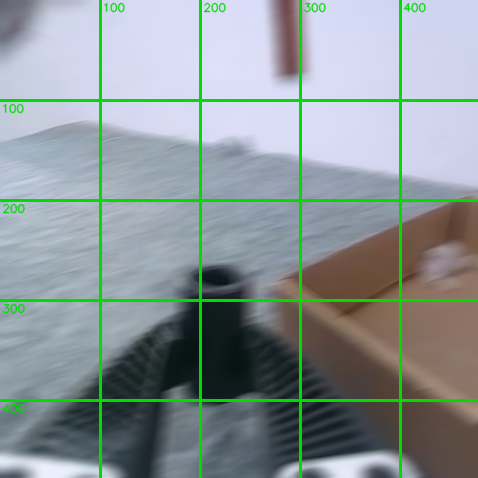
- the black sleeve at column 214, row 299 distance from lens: 107 mm
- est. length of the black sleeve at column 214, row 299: 37 mm
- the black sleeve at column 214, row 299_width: 18 mm
